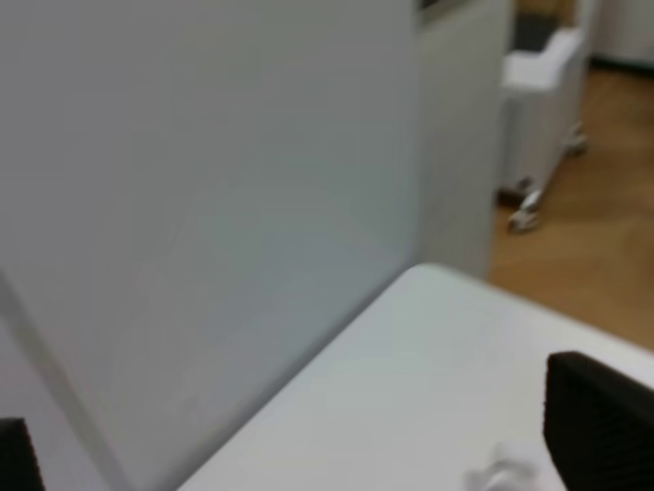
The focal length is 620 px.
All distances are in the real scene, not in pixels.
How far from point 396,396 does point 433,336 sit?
81mm

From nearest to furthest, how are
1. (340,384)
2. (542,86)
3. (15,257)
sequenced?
(15,257) < (340,384) < (542,86)

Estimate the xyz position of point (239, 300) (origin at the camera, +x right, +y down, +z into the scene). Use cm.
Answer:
(-6.8, 4.7, 49.2)

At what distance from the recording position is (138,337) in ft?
1.371

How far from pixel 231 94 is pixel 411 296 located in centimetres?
31.1

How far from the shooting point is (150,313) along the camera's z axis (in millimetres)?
420

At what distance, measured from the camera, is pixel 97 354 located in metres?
0.394

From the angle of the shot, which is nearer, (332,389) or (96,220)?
(96,220)

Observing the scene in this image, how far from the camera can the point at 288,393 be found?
0.549 metres

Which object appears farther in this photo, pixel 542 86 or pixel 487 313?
pixel 542 86

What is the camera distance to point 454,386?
54.0 centimetres

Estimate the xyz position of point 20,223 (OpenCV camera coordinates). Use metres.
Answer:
(-0.158, -0.009, 0.325)

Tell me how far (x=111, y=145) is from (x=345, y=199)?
263 mm

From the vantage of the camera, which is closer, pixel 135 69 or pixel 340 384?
pixel 135 69

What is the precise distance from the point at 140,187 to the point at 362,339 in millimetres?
291

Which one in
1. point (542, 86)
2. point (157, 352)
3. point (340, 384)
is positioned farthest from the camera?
point (542, 86)

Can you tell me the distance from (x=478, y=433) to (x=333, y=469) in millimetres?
119

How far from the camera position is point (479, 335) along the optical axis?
586 millimetres

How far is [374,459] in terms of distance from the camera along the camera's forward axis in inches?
19.14

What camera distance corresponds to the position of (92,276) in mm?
372

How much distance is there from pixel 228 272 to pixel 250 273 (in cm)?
2.7

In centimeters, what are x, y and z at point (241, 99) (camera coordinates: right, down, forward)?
(-5.7, -9.6, 42.4)

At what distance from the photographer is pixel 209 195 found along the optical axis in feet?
1.406
